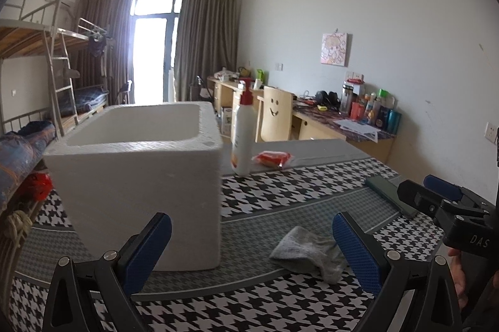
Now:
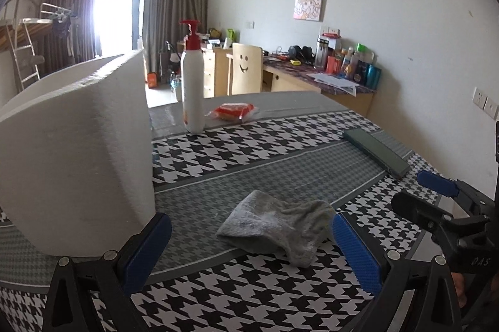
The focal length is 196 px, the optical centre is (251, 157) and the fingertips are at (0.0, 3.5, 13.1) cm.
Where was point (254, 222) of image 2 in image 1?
[300, 248]
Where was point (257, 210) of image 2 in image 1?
[299, 241]
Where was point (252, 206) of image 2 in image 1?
[295, 238]
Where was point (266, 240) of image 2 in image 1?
[308, 261]
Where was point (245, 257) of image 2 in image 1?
[289, 275]
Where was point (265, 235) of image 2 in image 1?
[308, 257]
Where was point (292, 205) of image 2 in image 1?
[325, 238]
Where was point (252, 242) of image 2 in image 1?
[296, 263]
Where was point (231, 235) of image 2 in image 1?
[282, 258]
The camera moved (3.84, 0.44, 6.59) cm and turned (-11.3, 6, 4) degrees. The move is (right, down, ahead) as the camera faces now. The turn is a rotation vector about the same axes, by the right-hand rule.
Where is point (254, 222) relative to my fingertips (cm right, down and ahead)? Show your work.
Match in image 1: (300, 248)
Lens distortion: too large to triangulate
Depth by eye ≈ 17.1 cm
Right of the camera ≈ 0.3 cm
Down from the camera ≈ 5.9 cm
From the fingertips = (right, down, depth) - fingertips = (0.3, 5.9, 17.1) - (0.0, 3.5, 13.1) = (0.3, 2.4, 4.0) cm
Between the fingers? no
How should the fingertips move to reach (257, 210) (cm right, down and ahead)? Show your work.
Match in image 1: (299, 241)
Lens distortion: too large to triangulate
Depth by eye ≈ 20.1 cm
Right of the camera ≈ 0.7 cm
Down from the camera ≈ 5.6 cm
From the fingertips = (right, down, depth) - fingertips = (0.7, 5.6, 20.1) - (0.0, 3.5, 13.1) = (0.7, 2.1, 7.0) cm
Between the fingers? no
